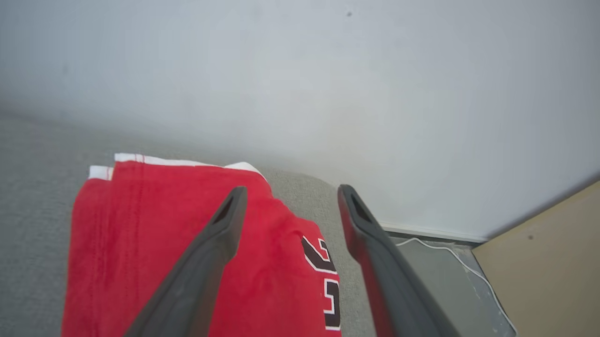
What's the camera depth reading for the surface at (384, 321)? Tell me briefly. The surface at (384, 321) is at a depth of 0.064 m.
So how far away from us is the surface at (374, 250) in this picture? Tell me briefly. The range from the camera to the surface at (374, 250) is 0.077 m.
Is the surface at (393, 266) less than 0.036 m away from where the picture was taken? No.
What's the depth of the surface at (372, 276) in this frame? Tell me briefly. Measured from the camera, the surface at (372, 276) is 0.072 m away.
The surface at (381, 292) is how far from the camera? Tell me briefly. The z-distance from the camera to the surface at (381, 292) is 0.067 m.
Find the distance between the surface at (393, 266) and the surface at (384, 321). Tell me briefly. Measured point to point, the surface at (393, 266) and the surface at (384, 321) are 0.016 m apart.
I'd like to know the distance between the surface at (423, 322) and the surface at (374, 250). Tell me briefly. Going straight from the surface at (423, 322) to the surface at (374, 250) covers 0.025 m.
